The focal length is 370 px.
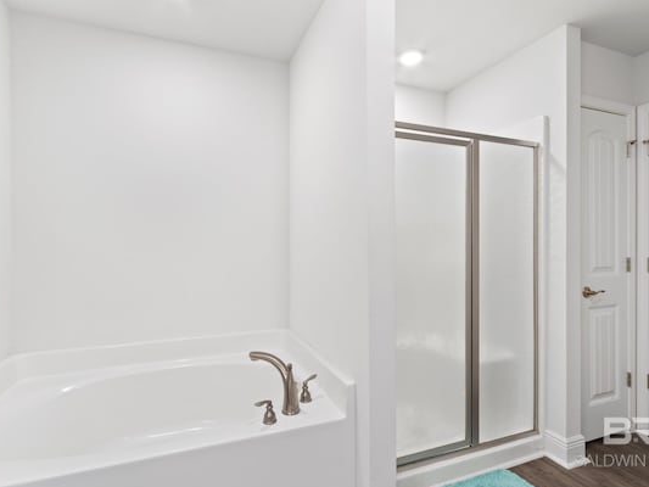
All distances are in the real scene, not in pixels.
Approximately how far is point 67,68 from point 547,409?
3.24 m

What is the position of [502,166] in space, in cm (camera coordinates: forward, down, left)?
(208, -44, -101)

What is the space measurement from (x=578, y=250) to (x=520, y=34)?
1.32 metres

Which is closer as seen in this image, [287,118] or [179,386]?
[179,386]

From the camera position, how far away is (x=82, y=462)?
1260 millimetres

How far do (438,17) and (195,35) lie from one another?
1378 mm

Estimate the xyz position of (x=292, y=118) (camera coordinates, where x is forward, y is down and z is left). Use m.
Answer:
(2.39, -0.80, 0.20)

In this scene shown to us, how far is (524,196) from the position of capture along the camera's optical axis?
2129mm

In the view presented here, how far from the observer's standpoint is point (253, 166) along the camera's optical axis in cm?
239

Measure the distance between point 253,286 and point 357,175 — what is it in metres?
1.19

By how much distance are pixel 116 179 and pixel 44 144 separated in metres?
0.36

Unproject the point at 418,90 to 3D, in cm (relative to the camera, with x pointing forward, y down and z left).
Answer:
(298, -123, -76)

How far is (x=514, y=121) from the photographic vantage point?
2.37m

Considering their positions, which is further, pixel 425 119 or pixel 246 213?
pixel 425 119

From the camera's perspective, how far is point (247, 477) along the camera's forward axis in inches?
55.1

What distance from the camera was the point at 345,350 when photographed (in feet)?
5.36

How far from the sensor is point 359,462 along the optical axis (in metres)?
1.54

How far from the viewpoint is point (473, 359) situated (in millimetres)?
1995

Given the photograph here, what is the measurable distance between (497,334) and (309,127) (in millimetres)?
1565

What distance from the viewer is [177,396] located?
6.82ft
